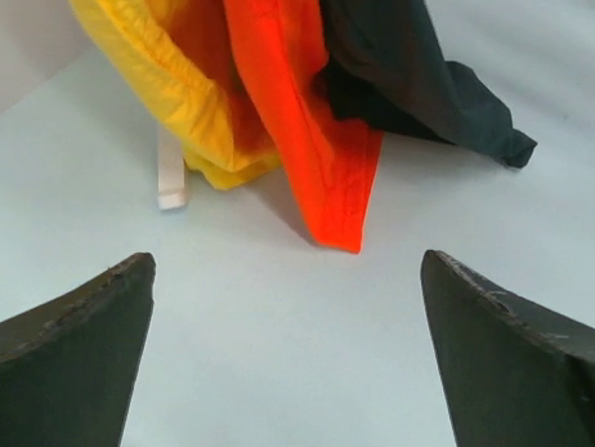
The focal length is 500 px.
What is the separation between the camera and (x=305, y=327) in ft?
1.579

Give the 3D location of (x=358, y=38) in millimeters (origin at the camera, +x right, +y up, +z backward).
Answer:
(42, 128, -343)

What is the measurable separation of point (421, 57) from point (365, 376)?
27.9 centimetres

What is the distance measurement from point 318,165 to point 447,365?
12.77 inches

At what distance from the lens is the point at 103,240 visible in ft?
1.756

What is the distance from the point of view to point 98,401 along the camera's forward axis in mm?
108

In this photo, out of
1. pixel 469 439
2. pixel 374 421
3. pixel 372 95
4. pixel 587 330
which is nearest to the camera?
pixel 587 330

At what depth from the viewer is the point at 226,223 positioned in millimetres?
535

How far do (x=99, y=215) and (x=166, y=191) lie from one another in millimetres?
83

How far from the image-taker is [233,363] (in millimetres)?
472

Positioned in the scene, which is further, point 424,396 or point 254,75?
point 424,396

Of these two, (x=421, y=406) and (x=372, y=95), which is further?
(x=372, y=95)

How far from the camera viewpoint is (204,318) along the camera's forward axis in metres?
0.492

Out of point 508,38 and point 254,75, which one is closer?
point 254,75

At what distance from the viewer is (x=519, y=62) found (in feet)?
1.960

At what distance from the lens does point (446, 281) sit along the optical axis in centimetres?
12.8

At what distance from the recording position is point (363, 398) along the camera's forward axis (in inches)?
17.75

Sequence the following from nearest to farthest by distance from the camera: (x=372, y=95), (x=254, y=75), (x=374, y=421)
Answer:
(x=254, y=75)
(x=374, y=421)
(x=372, y=95)

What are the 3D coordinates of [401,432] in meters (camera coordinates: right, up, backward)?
(0.089, -0.178, -0.438)

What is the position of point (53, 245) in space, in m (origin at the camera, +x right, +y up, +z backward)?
(-0.263, -0.023, -0.537)

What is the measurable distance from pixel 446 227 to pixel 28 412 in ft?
1.563

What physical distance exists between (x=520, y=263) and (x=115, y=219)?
0.422 meters

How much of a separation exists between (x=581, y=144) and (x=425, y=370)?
0.996 feet
